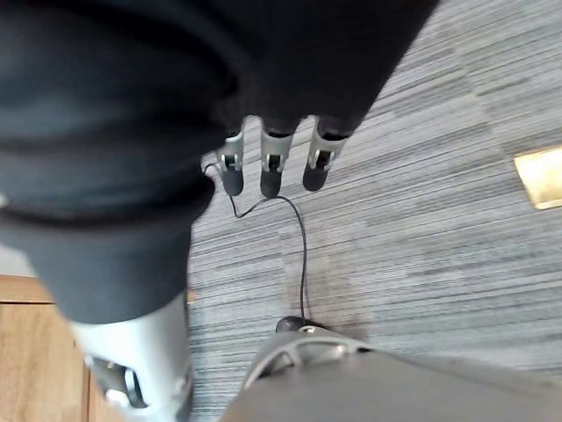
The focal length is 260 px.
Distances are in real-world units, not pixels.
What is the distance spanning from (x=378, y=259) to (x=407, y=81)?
425 millimetres

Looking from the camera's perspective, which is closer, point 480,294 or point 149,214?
point 149,214

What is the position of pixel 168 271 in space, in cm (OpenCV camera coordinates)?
(-3.6, 1.7, 9.0)

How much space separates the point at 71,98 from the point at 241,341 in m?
0.693

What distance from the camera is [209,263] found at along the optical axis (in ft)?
2.449

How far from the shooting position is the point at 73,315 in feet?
0.281

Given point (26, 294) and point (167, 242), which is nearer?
point (167, 242)

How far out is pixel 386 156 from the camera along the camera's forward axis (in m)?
0.604

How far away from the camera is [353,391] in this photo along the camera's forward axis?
0.605ft

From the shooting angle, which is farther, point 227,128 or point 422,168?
point 422,168

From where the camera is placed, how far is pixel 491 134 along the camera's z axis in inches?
20.80

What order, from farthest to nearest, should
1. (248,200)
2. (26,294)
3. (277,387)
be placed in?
(248,200), (26,294), (277,387)

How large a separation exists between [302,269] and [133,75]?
0.610 metres

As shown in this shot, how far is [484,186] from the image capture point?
513mm

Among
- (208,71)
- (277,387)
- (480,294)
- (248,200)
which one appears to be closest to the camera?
(208,71)

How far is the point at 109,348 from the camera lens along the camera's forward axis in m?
0.100

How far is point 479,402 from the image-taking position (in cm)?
15.0

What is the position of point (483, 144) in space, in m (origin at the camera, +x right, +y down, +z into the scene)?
(0.419, -0.153, 0.530)

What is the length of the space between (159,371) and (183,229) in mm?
78

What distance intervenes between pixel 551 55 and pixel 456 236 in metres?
0.416

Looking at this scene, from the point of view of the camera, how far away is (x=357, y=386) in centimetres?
18.9

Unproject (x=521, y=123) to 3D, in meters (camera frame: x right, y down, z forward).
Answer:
(0.482, -0.189, 0.511)

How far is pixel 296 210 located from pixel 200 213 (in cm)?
59.6
